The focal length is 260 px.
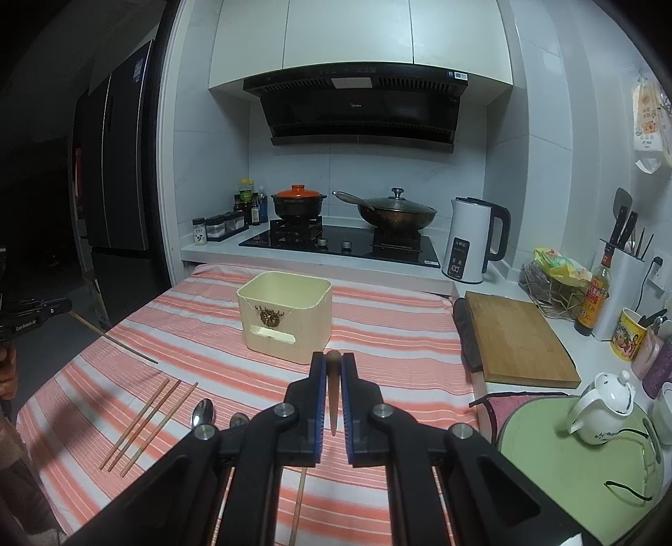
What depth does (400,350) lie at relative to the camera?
51.4 cm

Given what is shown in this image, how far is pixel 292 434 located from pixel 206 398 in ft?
1.207

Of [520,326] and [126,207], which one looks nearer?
[520,326]

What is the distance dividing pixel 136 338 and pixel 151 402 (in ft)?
0.757

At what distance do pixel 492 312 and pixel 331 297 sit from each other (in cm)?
36.7

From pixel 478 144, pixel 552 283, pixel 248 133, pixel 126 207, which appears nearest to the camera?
pixel 552 283

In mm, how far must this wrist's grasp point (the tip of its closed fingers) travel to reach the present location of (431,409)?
327

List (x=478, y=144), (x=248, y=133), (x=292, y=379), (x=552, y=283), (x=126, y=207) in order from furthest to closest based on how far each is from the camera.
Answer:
(x=248, y=133), (x=478, y=144), (x=126, y=207), (x=552, y=283), (x=292, y=379)

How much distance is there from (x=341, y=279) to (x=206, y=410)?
1.835 ft

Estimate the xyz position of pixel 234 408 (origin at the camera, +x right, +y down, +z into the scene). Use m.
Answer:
(-0.157, 0.192, 0.368)

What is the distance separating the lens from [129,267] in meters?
1.012

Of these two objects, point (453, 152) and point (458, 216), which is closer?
point (458, 216)

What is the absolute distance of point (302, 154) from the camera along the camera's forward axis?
122.5 centimetres

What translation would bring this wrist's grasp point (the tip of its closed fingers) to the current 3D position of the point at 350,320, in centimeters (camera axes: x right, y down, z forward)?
(4.3, 3.6, 48.4)

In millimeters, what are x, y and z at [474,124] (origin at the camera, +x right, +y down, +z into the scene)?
(703, -810, 927)

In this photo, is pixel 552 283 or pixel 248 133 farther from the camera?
pixel 248 133

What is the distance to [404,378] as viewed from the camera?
0.437m

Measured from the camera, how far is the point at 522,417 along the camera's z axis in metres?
0.252

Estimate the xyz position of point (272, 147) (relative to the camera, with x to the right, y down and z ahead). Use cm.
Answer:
(-32.3, -78.6, 124.3)

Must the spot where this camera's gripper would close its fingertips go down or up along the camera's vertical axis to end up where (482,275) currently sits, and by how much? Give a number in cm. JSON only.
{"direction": "up", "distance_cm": 8.2}

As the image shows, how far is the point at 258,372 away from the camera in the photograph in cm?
45.0

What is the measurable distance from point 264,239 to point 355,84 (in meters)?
0.761

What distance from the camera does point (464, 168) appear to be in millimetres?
1040

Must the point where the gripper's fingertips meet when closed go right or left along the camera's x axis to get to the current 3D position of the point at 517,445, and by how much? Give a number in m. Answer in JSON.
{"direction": "right", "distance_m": 0.232}

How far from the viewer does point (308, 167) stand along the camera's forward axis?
1248 millimetres

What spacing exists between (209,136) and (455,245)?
3.677 ft

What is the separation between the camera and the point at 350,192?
4.111 ft
